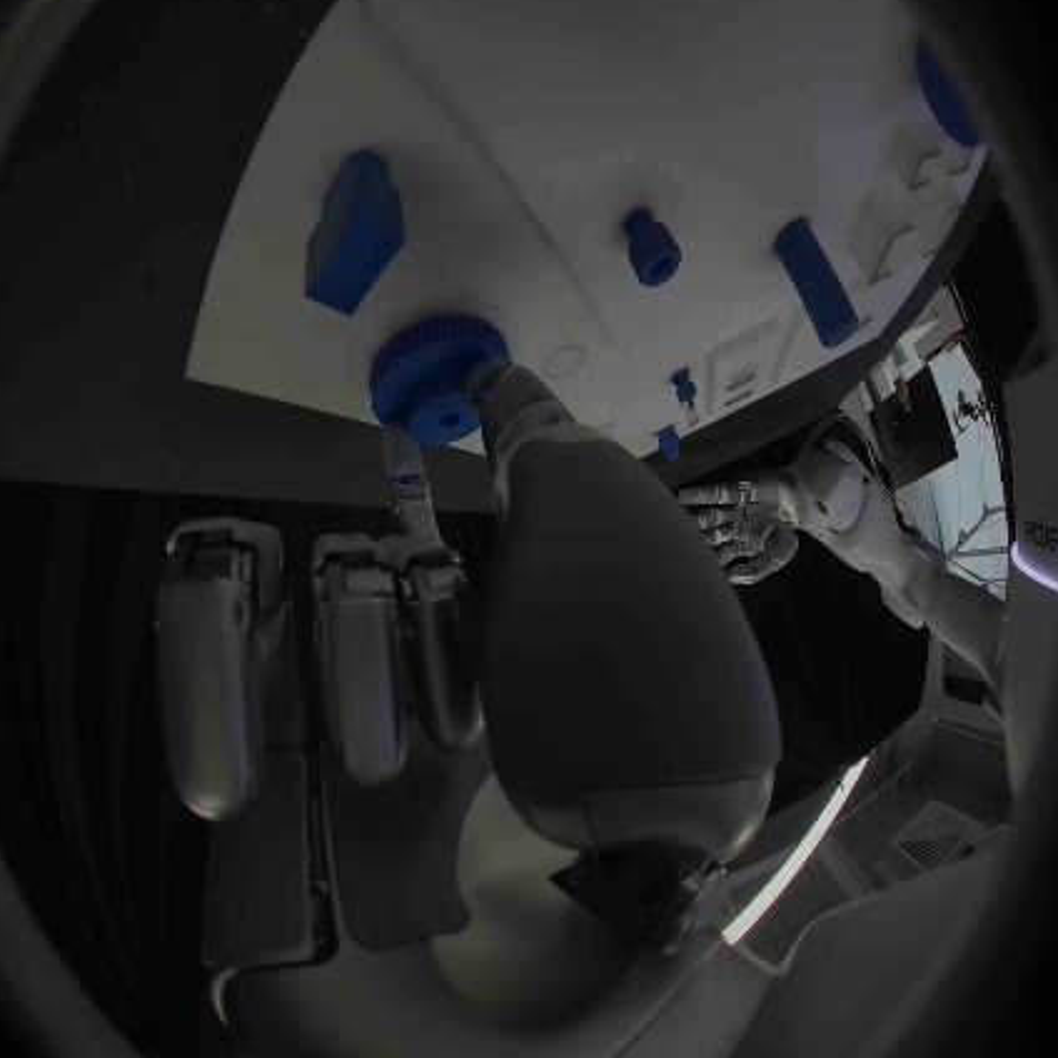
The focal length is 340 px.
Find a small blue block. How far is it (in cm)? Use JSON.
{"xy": [360, 233], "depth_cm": 5.4}
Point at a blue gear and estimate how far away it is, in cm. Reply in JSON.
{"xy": [417, 378], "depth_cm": 13.4}
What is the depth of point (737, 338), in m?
0.172
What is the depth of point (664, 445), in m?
0.296
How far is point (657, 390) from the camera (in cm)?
22.0
